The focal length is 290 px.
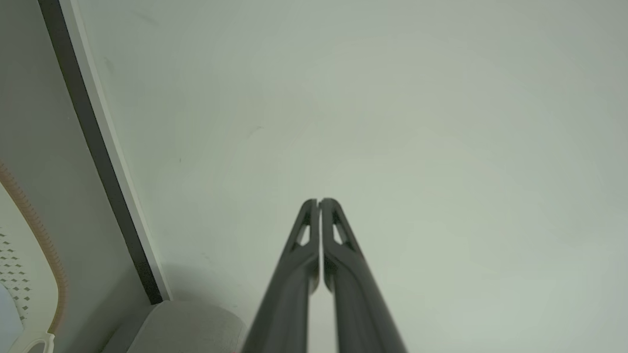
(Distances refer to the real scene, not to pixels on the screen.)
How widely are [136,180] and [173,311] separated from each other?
333 millimetres

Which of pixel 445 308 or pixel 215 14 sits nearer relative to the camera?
pixel 215 14

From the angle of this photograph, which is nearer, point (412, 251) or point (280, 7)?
point (280, 7)

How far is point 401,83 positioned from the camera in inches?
21.74

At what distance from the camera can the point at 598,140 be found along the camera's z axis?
23.60 inches

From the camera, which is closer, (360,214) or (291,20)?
(291,20)

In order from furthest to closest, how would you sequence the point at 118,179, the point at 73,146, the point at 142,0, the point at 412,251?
the point at 412,251
the point at 118,179
the point at 73,146
the point at 142,0

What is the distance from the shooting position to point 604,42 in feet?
1.69

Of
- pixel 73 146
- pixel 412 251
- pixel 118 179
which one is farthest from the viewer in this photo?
pixel 412 251

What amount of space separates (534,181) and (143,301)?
3.496ft

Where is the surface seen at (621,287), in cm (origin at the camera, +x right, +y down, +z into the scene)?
(92.2, 33.2, 79.8)

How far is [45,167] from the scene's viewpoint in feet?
1.65

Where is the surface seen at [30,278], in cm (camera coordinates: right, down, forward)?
(-38.7, 13.9, 36.6)

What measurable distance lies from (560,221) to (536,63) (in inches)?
16.11

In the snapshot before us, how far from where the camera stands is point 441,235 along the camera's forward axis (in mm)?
713

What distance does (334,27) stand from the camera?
509 mm

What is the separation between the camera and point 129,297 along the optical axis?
73.7cm

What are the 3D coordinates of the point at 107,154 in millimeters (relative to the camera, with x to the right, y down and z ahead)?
(-453, -48, 616)

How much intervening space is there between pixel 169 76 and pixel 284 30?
239mm

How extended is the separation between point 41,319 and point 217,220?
36.9cm

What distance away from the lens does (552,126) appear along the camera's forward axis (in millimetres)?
586

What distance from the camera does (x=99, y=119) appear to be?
0.57m

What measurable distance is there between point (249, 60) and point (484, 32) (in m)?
0.43
